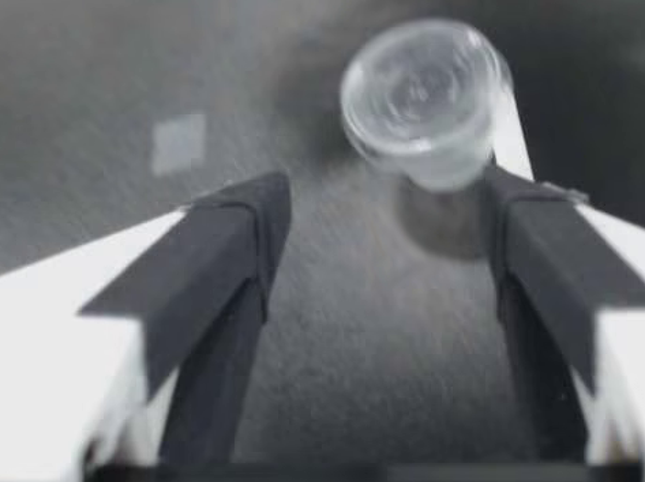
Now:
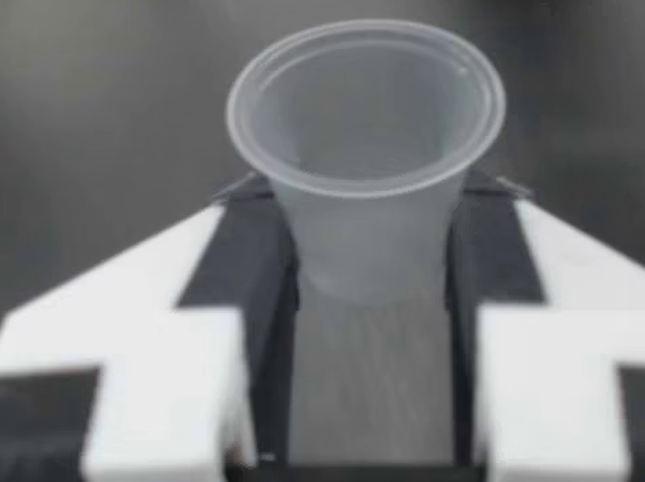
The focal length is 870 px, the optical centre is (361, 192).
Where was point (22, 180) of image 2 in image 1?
out of view
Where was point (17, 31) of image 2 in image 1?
out of view
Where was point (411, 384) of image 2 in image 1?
[334, 231]
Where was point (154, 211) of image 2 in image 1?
[50, 79]
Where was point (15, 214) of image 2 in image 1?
out of view
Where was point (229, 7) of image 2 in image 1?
out of view
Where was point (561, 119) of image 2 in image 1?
out of view
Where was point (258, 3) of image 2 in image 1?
out of view
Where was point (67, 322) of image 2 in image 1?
on the gripper
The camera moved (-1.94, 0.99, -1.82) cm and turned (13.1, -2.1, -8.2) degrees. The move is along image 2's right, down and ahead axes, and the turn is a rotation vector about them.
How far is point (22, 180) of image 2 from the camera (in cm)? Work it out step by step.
Same point in image 1: out of view, so can't triangulate
Depth ~ 39.0 cm
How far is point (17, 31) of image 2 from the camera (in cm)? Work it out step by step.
Same point in image 1: out of view, so can't triangulate
Depth ~ 50.0 cm
